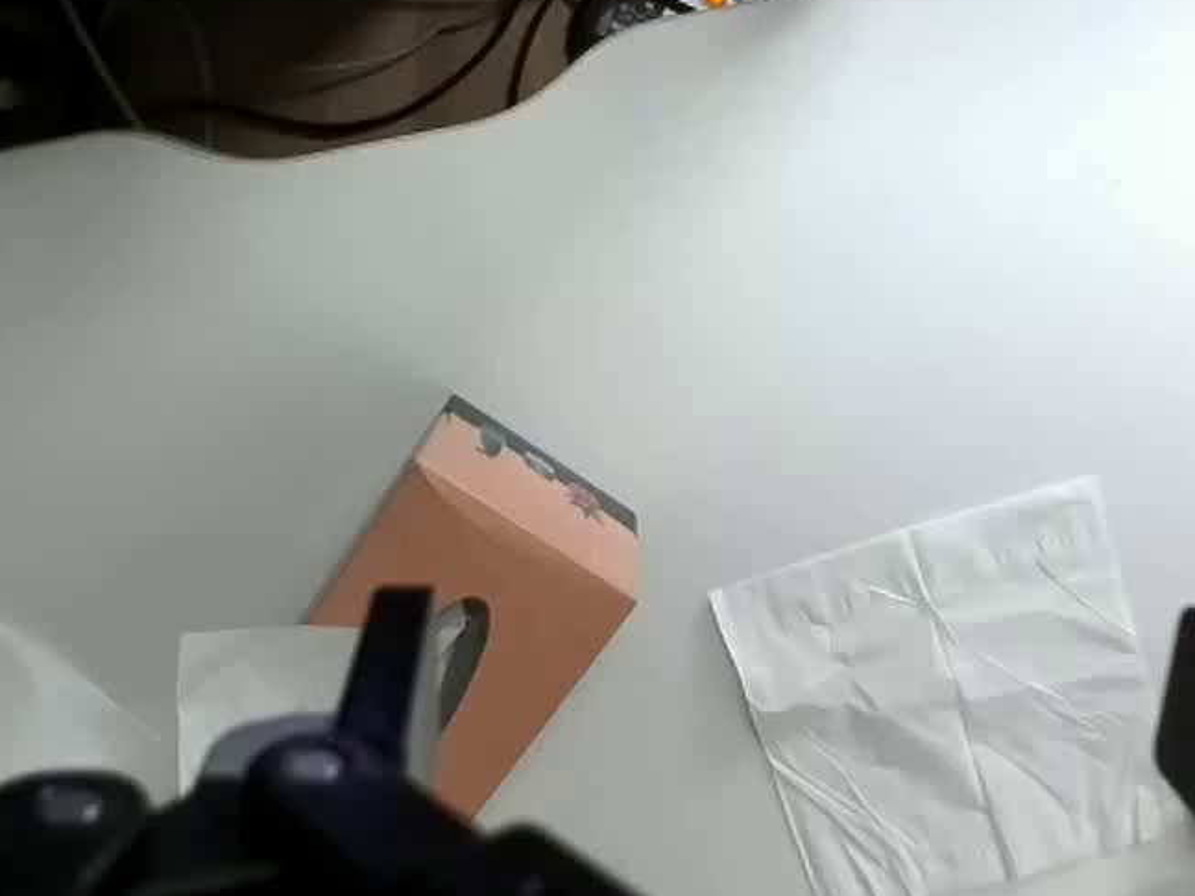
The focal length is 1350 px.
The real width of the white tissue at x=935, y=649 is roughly 206 mm.
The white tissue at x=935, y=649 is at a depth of 728 mm.
